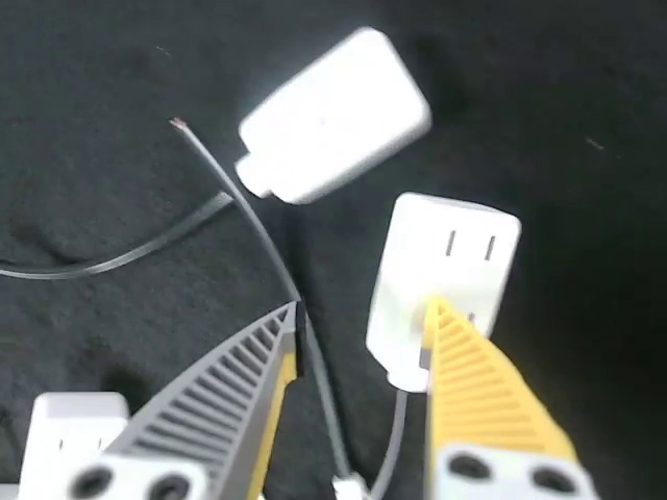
The spot at pixel (107, 195) and the white outlet socket at pixel (447, 255) sit about 124 mm from each other.
Seen from the camera, the white outlet socket at pixel (447, 255) lies at a depth of 123 mm.
The camera sees the spot at pixel (500, 182) at a depth of 140 mm.
The direct distance between the spot at pixel (500, 182) and the spot at pixel (584, 449) works out to 83 mm.
